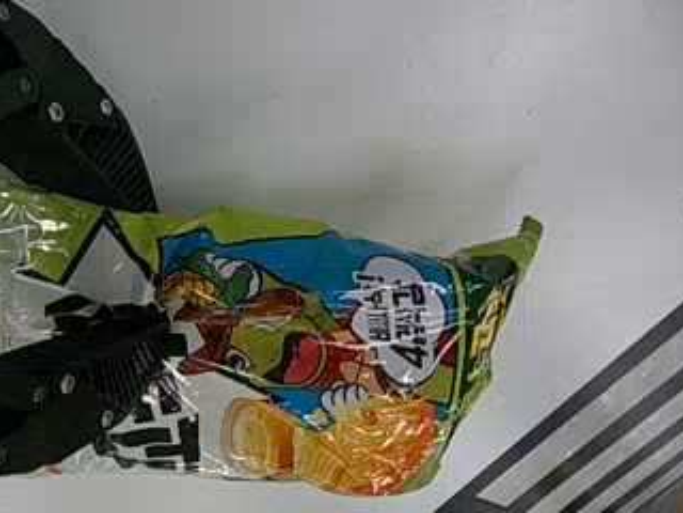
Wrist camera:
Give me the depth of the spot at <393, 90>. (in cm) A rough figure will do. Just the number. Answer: 22
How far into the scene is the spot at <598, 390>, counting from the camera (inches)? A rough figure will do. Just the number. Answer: 99
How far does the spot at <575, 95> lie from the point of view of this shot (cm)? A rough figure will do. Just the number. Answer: 25
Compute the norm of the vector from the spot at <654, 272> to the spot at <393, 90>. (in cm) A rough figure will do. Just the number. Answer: 32
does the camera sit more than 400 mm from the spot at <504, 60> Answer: Nope.
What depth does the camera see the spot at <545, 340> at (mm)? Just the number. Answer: 394
